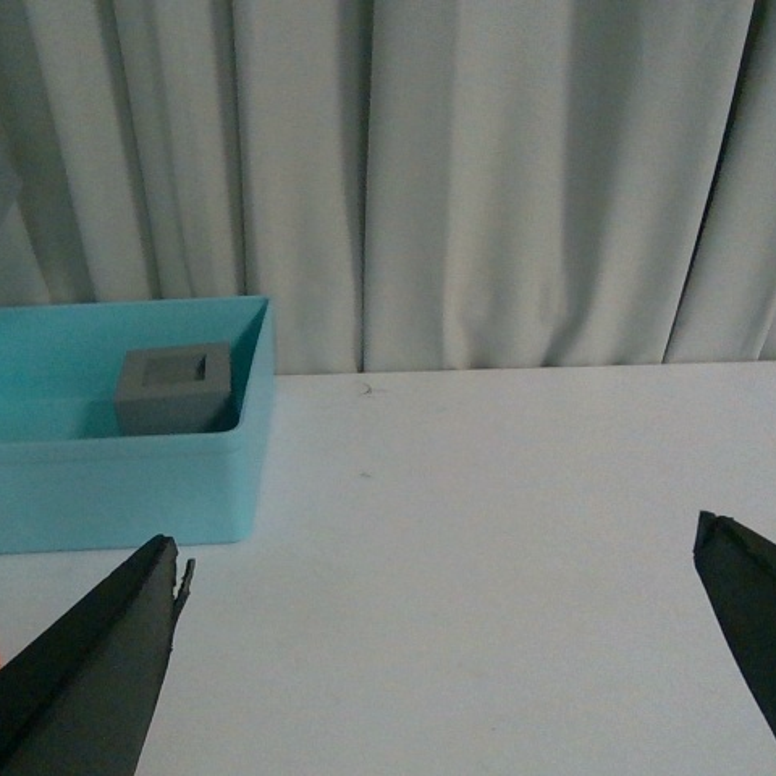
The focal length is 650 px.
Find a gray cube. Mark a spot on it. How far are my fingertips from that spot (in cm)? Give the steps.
Where the fingertips would meet: at (410, 540), depth ≈ 10.0 cm
Gray cube: at (173, 388), depth ≈ 50.1 cm
Ahead = object depth − fingertip depth = 50.1 − 10.0 = 40.1 cm
Right of the fingertips ≈ -15.3 cm
Down from the fingertips ≈ -2.8 cm
Total distance = √(ahead² + right² + down²) = √(40.1² + (-15.3)² + (-2.8)²) = 43.0 cm
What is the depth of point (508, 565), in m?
0.451
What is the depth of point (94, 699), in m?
0.075
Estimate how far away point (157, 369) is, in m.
0.528
